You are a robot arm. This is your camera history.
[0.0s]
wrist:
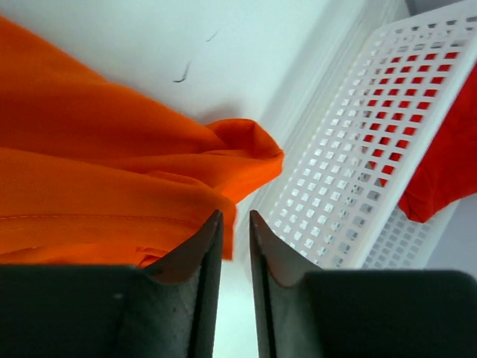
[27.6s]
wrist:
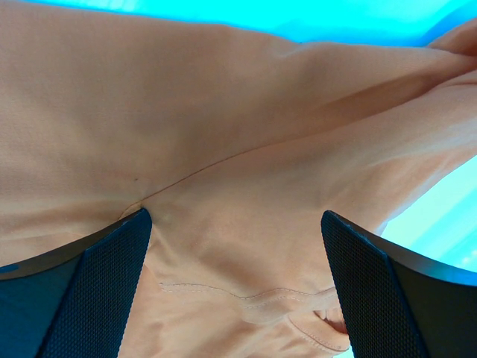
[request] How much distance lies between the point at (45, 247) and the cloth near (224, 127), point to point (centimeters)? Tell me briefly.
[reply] It comes to 11.1 cm.
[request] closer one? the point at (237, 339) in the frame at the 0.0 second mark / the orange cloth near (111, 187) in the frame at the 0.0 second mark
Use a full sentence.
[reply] The orange cloth near (111, 187) in the frame at the 0.0 second mark is closer to the camera.
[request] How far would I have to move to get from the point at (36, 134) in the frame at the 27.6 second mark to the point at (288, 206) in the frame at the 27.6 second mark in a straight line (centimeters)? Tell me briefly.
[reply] Best guess: 12.1 cm.
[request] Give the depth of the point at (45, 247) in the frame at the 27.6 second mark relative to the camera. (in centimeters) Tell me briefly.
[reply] It's 14.8 cm away.
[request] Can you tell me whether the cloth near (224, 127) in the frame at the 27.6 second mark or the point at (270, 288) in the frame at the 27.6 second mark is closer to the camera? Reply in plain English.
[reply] Going with the cloth near (224, 127) in the frame at the 27.6 second mark.
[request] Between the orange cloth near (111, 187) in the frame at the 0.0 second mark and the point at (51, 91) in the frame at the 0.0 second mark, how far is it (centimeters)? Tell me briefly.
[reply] roughly 5.1 cm
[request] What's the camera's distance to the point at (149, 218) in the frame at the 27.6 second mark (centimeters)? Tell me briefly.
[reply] Close to 14.5 cm.
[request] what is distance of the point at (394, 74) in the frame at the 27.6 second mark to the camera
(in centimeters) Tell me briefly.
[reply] I'd say 12.5 cm.
